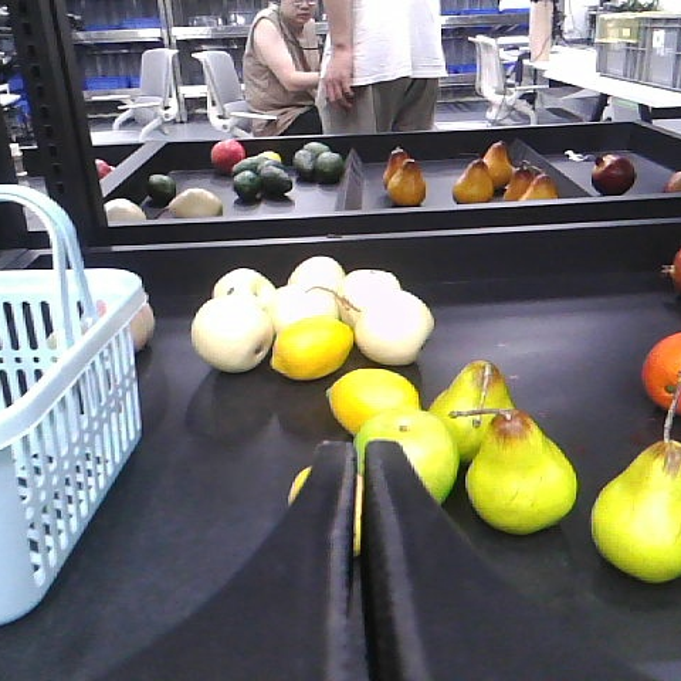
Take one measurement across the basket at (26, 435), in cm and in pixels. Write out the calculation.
Actual size: about 27.5 cm
Opposite edges: (26, 187), (26, 613)
Size in the image = 613 - 187 = 426 px
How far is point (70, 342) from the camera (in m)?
0.47
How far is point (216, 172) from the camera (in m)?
1.70
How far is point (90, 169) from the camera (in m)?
0.99
